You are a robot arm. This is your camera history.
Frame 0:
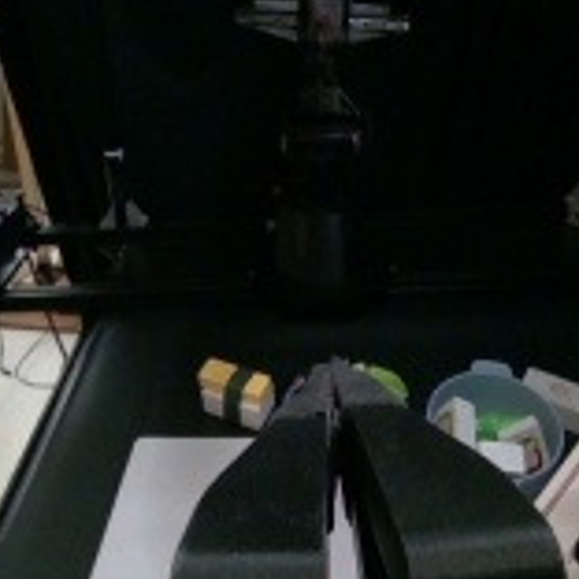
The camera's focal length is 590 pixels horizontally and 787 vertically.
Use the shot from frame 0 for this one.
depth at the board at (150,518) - 540 mm.
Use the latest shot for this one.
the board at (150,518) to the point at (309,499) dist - 493 mm.
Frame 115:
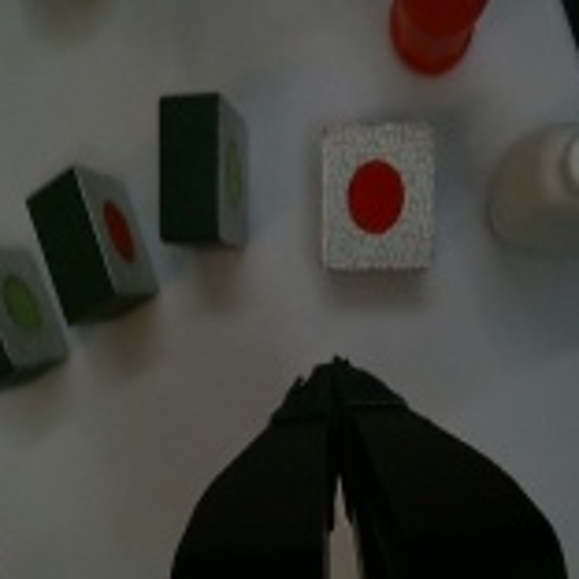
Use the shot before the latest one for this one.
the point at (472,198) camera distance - 882 mm.
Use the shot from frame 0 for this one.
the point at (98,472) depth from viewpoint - 590 mm.
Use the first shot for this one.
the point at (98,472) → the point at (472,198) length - 607 mm.
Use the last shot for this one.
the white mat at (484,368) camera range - 219 mm.
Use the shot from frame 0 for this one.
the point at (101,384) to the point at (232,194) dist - 289 mm.
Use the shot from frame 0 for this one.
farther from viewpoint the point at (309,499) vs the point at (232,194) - The point at (232,194).
